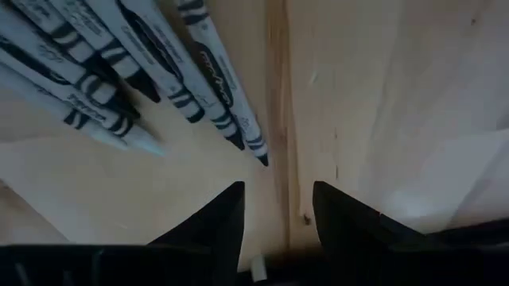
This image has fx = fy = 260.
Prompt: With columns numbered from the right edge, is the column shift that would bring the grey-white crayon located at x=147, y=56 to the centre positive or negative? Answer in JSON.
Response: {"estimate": "negative"}

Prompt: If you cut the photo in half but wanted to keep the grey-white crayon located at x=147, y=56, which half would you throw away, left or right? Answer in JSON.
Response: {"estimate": "right"}

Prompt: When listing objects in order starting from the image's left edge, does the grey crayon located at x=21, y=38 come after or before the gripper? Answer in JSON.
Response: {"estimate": "before"}

